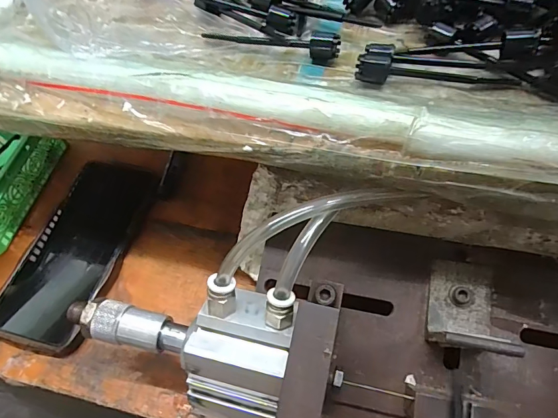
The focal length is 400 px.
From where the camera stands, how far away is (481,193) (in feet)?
0.627

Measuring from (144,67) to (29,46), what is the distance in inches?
3.32

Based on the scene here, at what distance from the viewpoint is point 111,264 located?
31.9 centimetres

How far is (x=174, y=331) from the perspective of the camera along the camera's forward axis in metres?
0.230

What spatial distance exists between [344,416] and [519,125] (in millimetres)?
182

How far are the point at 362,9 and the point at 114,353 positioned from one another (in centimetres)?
29.3

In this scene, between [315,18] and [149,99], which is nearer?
[149,99]

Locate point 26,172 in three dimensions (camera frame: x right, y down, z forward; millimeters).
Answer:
(-221, -32, 352)

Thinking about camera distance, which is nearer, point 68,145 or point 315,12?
point 315,12

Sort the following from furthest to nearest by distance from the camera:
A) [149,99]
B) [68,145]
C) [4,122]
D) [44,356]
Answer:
[68,145]
[44,356]
[4,122]
[149,99]

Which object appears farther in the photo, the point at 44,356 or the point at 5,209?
the point at 5,209

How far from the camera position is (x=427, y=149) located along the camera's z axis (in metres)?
0.187

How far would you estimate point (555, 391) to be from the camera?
0.226 metres

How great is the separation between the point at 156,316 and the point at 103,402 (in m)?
0.094

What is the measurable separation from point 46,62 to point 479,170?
0.247 metres

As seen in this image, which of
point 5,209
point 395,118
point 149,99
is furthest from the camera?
point 5,209

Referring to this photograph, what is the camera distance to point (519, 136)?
177mm

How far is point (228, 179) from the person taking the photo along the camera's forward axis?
37.5cm

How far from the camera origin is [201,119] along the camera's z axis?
213 mm

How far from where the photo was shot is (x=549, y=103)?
209 millimetres

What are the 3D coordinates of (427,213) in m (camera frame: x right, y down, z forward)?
(0.102, 0.003, 0.278)

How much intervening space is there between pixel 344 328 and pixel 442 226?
0.097 meters

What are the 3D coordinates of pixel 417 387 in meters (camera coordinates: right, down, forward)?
(0.081, 0.104, 0.234)
